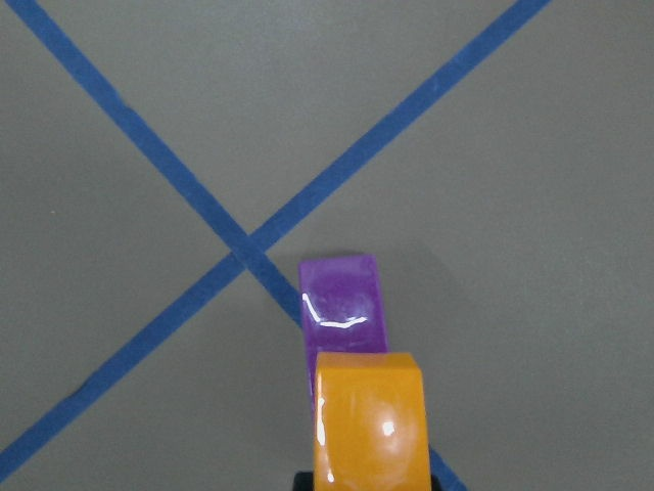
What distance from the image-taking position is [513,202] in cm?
20.6

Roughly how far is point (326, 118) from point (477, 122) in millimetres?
66

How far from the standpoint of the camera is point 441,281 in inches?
8.10

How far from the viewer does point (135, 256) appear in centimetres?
20.4

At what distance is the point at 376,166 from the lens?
8.08 inches

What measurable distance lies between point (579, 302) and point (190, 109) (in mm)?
189

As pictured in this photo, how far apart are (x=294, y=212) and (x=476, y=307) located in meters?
0.09

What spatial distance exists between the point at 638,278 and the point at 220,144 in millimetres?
192

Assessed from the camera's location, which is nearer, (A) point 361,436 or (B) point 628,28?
(A) point 361,436

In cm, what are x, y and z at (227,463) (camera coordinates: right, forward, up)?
(-4.4, 20.5, -9.5)

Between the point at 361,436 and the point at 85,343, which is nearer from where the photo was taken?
the point at 361,436

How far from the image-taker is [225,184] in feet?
0.67

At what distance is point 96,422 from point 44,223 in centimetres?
8.9

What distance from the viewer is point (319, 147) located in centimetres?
20.5

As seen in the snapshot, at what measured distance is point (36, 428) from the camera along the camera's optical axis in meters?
0.20

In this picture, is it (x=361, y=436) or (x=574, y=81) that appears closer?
(x=361, y=436)

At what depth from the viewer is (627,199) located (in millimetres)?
207

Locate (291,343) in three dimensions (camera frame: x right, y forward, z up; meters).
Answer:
(-0.016, 0.205, -0.043)

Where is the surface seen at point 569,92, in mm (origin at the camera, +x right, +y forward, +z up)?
(105, 206, 66)

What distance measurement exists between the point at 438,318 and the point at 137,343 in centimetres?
13.1

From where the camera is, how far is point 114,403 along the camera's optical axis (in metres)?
0.20
